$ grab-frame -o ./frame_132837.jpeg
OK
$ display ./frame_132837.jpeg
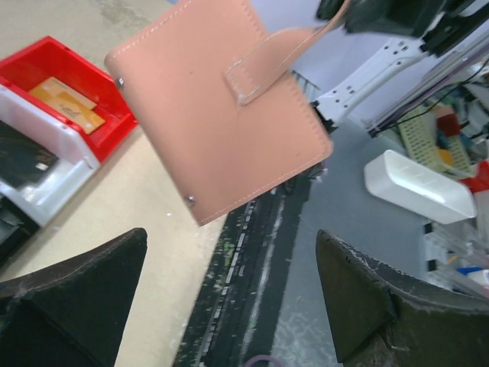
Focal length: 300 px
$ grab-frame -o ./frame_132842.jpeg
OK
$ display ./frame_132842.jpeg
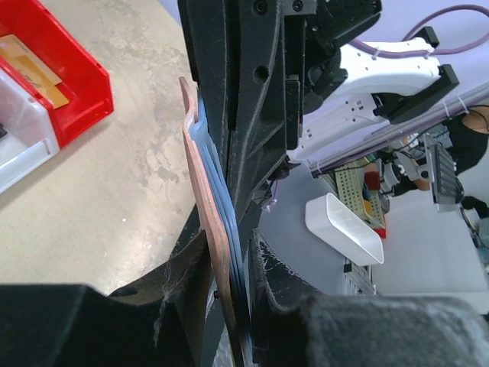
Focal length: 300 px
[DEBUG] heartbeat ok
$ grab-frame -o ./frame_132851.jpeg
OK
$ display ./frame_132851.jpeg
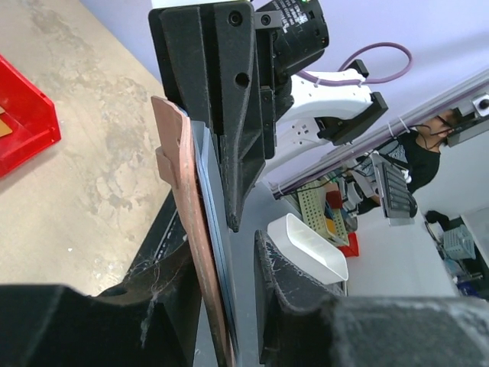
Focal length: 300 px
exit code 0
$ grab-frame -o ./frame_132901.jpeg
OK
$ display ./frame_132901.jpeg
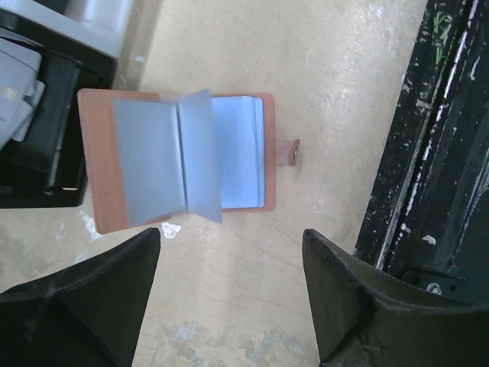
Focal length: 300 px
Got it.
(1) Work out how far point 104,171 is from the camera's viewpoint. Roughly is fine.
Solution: Maybe 0.22 m.
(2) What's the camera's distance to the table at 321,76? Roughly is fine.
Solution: It's about 0.26 m away.
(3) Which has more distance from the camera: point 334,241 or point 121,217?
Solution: Point 334,241 is the farther one.
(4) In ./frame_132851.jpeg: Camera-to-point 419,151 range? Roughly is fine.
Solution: Depth: 1.61 m.
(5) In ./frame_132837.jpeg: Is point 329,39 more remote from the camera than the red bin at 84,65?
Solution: yep
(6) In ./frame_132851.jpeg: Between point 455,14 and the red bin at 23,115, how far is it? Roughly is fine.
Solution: Roughly 0.88 m.
